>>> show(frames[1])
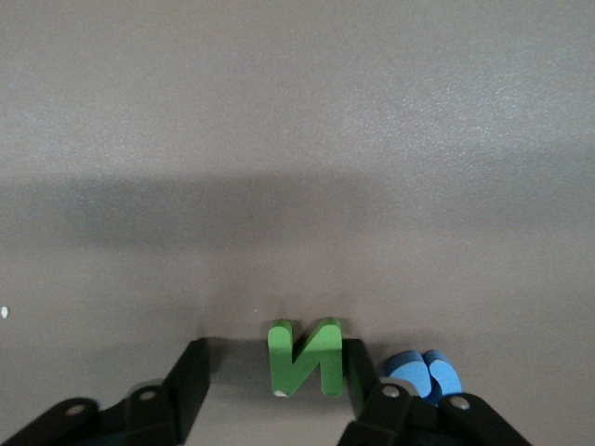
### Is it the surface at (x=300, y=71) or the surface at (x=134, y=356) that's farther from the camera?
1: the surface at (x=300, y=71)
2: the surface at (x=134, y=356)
2

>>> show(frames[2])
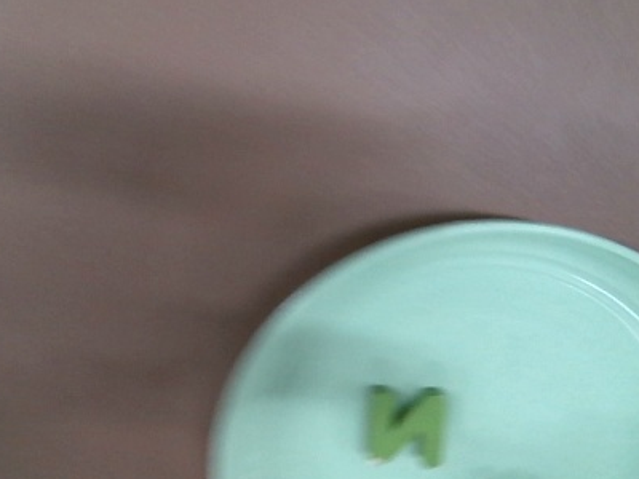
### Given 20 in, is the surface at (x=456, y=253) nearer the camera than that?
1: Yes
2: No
1

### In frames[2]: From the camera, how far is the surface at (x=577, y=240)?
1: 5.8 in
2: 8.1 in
2

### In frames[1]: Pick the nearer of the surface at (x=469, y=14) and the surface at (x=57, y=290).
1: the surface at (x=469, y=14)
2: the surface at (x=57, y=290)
1

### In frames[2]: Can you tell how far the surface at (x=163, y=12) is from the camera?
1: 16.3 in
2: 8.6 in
2

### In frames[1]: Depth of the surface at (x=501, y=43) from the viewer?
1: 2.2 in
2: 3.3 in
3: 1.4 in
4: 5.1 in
4

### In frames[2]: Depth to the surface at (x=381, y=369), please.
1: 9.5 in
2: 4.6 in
1

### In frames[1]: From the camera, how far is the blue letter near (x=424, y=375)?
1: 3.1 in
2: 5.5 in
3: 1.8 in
2

